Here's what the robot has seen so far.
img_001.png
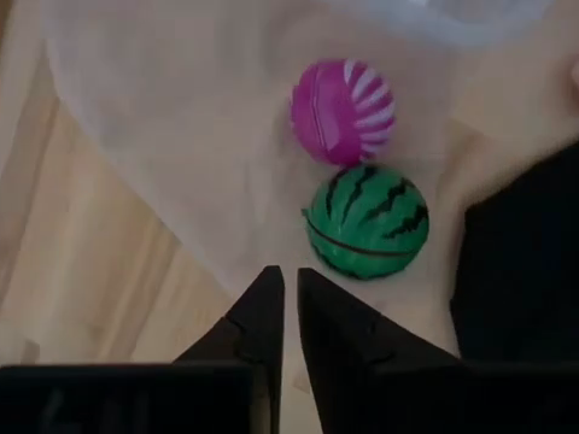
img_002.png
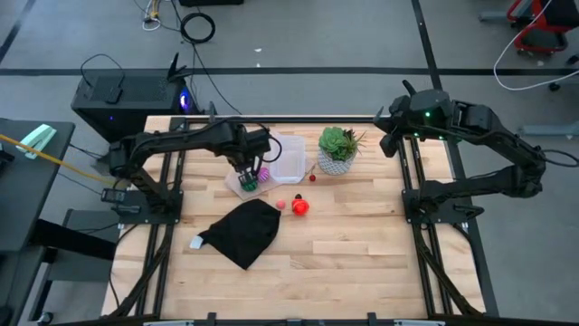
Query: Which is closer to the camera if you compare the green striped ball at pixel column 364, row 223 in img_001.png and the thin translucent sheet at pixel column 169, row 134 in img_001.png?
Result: green striped ball
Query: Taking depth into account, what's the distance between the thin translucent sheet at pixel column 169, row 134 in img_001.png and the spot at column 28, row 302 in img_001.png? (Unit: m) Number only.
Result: 0.182
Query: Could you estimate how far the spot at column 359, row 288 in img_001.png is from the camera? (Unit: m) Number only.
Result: 0.255
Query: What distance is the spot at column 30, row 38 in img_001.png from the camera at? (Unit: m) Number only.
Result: 0.237
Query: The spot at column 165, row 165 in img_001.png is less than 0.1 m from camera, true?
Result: No.
